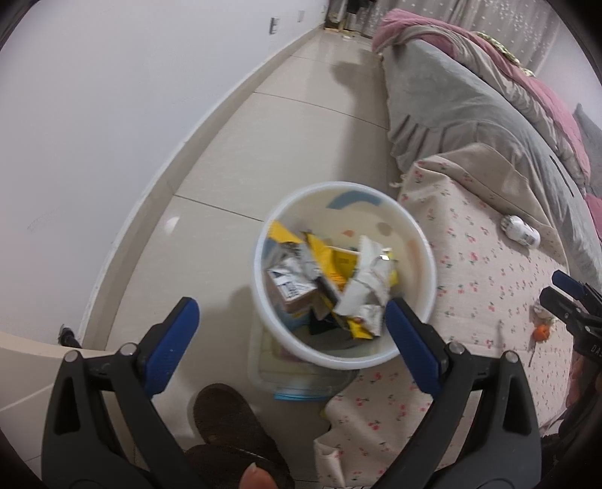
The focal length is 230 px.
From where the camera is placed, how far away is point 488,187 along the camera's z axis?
23.7cm

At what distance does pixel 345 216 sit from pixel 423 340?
0.737 feet

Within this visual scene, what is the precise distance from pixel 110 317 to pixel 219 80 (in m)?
0.714

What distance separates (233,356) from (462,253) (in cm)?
44.2

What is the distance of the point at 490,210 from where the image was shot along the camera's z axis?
25.4cm

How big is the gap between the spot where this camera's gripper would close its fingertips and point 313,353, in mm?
72

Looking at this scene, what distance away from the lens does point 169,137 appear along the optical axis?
46.8 centimetres

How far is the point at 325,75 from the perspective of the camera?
982 millimetres

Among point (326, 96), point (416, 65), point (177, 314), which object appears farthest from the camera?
point (326, 96)

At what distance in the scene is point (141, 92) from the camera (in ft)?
1.026

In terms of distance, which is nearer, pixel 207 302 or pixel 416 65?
pixel 207 302

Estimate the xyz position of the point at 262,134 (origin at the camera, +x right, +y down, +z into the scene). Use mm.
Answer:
(-96, -338, 703)

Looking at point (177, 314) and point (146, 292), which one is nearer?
point (177, 314)

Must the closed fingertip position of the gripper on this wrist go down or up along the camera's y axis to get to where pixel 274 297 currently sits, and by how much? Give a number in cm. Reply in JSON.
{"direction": "down", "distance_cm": 2.8}

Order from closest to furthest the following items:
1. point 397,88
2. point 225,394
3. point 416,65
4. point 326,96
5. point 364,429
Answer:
1. point 364,429
2. point 225,394
3. point 416,65
4. point 397,88
5. point 326,96

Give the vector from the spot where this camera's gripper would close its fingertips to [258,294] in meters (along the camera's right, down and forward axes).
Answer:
(-0.027, 0.012, 0.054)

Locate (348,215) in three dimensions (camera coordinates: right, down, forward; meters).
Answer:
(0.070, -0.027, 0.281)

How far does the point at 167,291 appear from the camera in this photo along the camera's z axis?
0.457 metres

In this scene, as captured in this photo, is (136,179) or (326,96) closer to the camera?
(136,179)

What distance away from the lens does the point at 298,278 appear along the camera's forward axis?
0.236m

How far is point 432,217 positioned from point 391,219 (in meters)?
0.062

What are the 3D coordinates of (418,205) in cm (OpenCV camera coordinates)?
(17.4, -4.4, 28.2)

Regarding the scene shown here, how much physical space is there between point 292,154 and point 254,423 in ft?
2.278

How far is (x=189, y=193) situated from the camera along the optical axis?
0.573 meters

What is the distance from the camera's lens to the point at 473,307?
190 millimetres

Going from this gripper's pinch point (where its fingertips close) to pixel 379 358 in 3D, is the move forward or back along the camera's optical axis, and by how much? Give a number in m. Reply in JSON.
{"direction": "forward", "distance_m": 0.038}

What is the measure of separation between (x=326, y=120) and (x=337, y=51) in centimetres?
103.8
